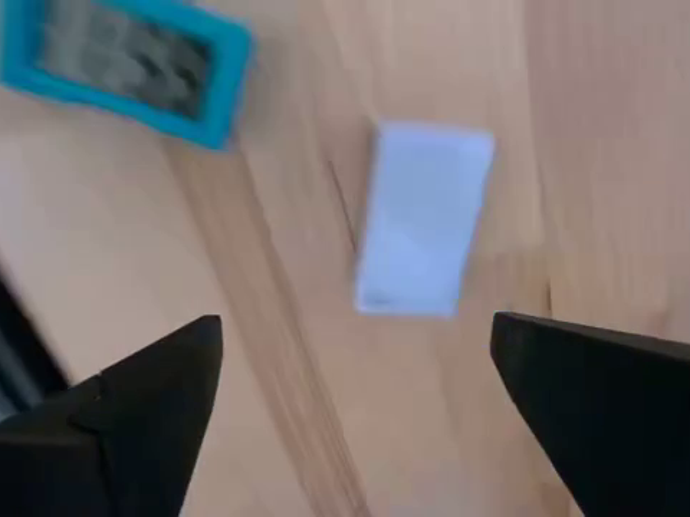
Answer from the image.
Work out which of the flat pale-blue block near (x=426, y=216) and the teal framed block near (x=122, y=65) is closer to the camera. The teal framed block.
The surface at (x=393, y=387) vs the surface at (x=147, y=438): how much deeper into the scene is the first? 12cm.
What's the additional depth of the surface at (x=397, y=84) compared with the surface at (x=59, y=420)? 9cm.
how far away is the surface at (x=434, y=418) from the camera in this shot 20cm.
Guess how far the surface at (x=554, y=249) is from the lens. 18cm.
